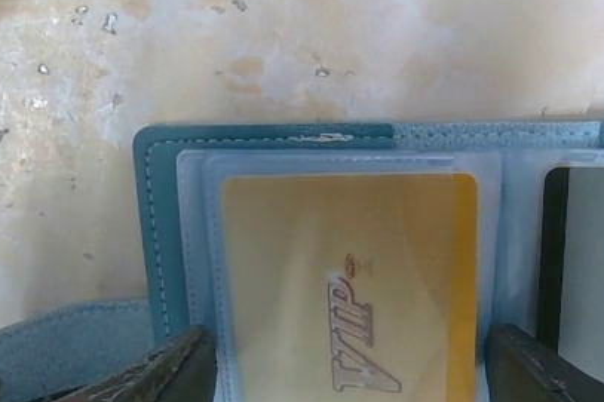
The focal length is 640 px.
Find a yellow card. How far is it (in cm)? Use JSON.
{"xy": [352, 245], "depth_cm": 14.0}
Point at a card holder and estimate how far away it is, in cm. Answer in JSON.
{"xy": [195, 159], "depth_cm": 14.0}
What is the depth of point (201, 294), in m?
0.149
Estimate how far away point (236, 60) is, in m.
0.138
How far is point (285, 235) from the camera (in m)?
0.141
